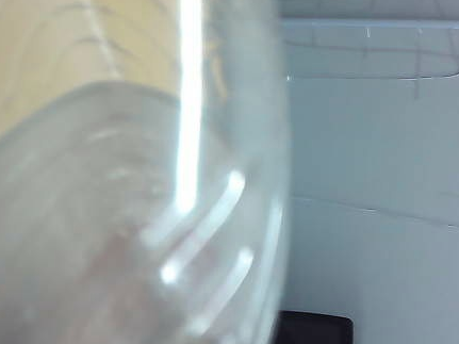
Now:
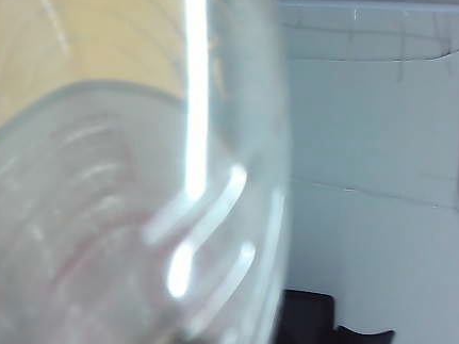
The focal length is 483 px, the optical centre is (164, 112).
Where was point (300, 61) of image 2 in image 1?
[314, 79]
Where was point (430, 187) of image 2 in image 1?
[449, 207]
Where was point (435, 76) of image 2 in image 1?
[451, 93]
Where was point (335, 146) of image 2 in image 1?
[351, 165]
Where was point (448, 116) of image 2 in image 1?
out of view
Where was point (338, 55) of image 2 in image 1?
[351, 73]
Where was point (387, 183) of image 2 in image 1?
[404, 203]
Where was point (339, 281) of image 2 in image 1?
[357, 304]
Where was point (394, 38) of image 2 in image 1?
[408, 56]
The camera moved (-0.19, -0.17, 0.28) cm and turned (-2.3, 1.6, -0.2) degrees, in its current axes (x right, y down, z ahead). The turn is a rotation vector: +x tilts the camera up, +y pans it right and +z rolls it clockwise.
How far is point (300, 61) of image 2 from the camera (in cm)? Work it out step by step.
In image 1: (314, 79)
Lens distortion: small
With the camera's turn undone = (314, 79) rotated by (2.3, -1.6, 0.2) degrees = (300, 60)
Disparity in y = 60 − 61 = -1 px, too small to triangulate
Depth by eye ≈ 170.7 cm
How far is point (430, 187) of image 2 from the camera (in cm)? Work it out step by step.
In image 1: (449, 207)
Lens distortion: small
With the camera's turn undone = (449, 207) rotated by (2.3, -1.6, 0.2) degrees = (429, 187)
Disparity in x = 429 − 430 = -1 px, too small to triangulate
Depth by eye ≈ 158.3 cm
